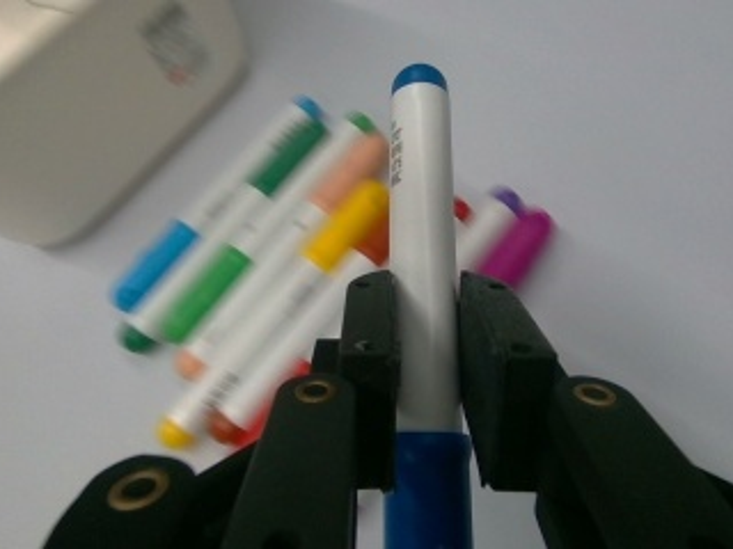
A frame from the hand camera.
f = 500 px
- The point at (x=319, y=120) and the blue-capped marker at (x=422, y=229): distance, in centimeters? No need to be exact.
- 17 centimeters
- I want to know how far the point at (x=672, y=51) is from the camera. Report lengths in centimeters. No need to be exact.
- 23 centimeters
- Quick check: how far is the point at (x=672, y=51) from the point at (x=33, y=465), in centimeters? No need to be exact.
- 34 centimeters
